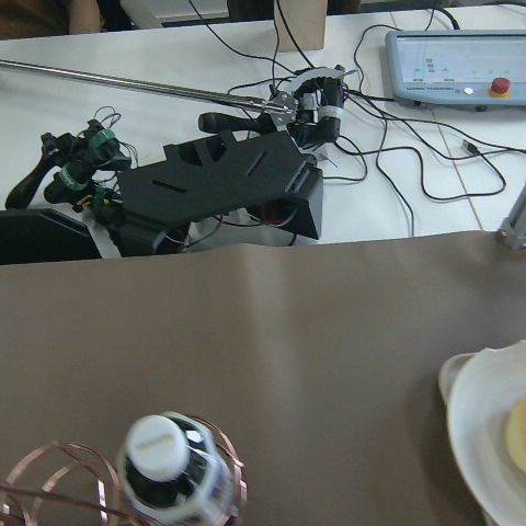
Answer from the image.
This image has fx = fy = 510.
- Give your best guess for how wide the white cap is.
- 3.6 centimetres
